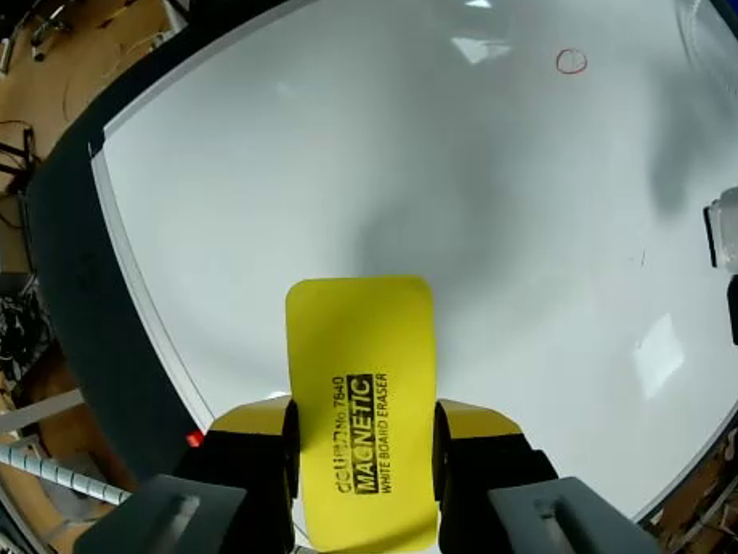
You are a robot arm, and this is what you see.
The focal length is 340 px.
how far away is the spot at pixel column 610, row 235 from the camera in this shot 19.5 cm
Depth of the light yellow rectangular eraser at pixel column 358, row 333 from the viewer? 10.3 cm
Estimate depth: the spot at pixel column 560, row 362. 19.8 cm
